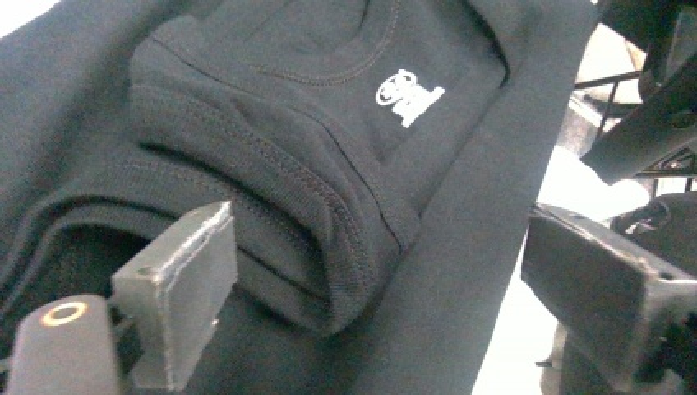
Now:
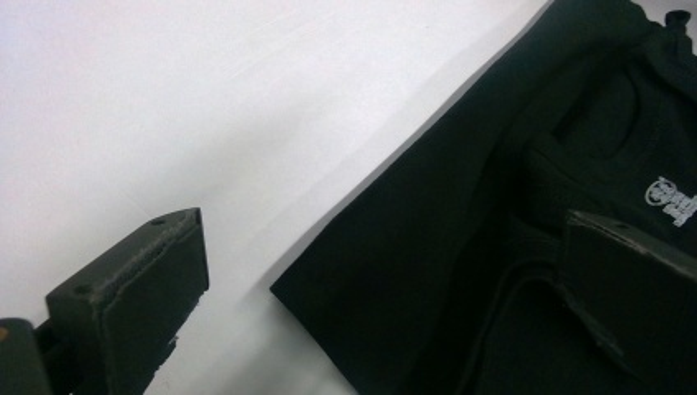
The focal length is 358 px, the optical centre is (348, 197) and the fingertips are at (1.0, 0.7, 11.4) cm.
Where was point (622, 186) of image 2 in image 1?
[344, 86]
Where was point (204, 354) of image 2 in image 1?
out of view
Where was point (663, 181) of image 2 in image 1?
[402, 75]
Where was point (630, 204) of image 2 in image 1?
[354, 107]
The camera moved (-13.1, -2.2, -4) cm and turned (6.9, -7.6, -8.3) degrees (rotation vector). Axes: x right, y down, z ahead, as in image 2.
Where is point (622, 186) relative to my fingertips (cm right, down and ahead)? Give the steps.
Match in image 1: (344, 86)
Lens distortion: small
Without the rotation = (344, 86) rotated by (-6.9, 7.6, 8.3) degrees = (404, 135)
Shift in x = 404 - 622 = -218 px
Pixels from centre = 404 - 348 = 56 px
Depth = (focal length * move right - pixels from centre * move ahead) / shift = (358 * (-13.1) - 56 * (-4)) / (-218) = (-4689.8 - (-224)) / (-218) = -4465.8 / (-218) = 20.5 cm
Right of the camera ≈ 15.9 cm
Down from the camera ≈ -0.6 cm
Offset = (right, down, depth) - fingertips = (15.9, -0.6, 20.5) - (1.0, 0.7, 11.4) = (14.9, -1.3, 9.1) cm
Is that point where the fingertips would close? no
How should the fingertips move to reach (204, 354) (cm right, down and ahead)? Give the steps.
Match in image 1: out of view, so can't triangulate
Estimated depth ≈ 13.4 cm
Right of the camera = (x - centre x) * depth / focal length = (204 - 348) * 13.4 / 358 = -5.4 cm
Down from the camera = (y - centre y) * depth / focal length = (354 - 197) * 13.4 / 358 = 5.9 cm
Offset = (right, down, depth) - fingertips = (-5.4, 5.9, 13.4) - (1.0, 0.7, 11.4) = (-6.4, 5.2, 2.0) cm
Is that point where the fingertips would close? no
